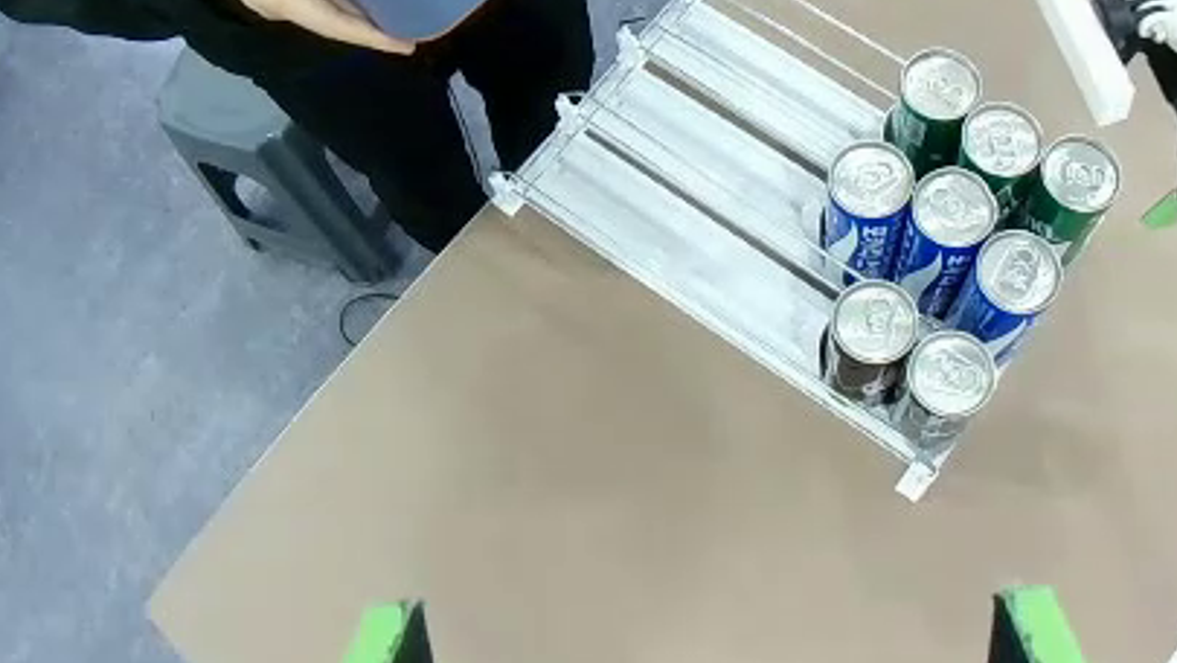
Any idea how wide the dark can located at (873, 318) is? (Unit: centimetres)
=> About 4.7 cm.
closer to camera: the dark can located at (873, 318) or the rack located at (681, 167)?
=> The dark can.
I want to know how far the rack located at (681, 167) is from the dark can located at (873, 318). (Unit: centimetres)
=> About 23.3 cm.
